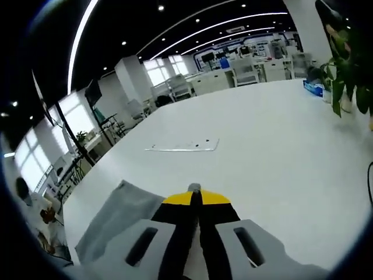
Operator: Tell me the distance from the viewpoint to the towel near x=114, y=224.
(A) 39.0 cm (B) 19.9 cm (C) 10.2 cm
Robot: B
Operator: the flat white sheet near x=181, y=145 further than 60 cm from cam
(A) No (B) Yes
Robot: A
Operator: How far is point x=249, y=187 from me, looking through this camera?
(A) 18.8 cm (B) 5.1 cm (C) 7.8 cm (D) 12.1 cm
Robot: A
